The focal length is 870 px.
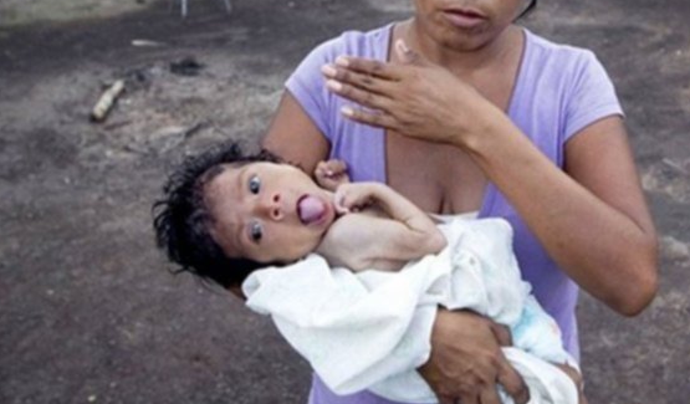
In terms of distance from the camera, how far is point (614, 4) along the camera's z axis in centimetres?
908

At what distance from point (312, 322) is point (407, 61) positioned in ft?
1.28

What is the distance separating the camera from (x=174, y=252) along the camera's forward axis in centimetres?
157

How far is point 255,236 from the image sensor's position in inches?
57.0

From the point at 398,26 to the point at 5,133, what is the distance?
5415 mm

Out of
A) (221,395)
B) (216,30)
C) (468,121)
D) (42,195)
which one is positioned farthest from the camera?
(216,30)

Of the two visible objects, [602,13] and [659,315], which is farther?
[602,13]

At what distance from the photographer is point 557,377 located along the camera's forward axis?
4.18 ft

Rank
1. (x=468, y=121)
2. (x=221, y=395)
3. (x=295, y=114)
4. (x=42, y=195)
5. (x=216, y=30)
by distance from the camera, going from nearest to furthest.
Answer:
(x=468, y=121) → (x=295, y=114) → (x=221, y=395) → (x=42, y=195) → (x=216, y=30)

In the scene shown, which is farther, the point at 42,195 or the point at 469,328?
the point at 42,195

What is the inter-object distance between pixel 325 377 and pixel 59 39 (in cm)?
793

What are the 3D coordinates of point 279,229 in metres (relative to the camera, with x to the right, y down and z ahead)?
(-0.10, 0.04, 1.44)

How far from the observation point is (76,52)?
8.02 metres

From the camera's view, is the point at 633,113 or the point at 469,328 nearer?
the point at 469,328

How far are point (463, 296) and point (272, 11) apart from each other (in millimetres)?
8309

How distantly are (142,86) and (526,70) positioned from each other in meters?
5.97

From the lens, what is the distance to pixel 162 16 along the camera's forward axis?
9.17 metres

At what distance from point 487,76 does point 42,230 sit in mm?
4090

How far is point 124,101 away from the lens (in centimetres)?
672

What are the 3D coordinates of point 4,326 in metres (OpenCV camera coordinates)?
(-1.48, 0.54, 4.12)

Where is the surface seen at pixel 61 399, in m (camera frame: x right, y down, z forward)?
(-1.08, 0.76, 3.61)

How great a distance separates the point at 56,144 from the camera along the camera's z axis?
607 cm

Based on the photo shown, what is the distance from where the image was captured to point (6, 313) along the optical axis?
4.21 m
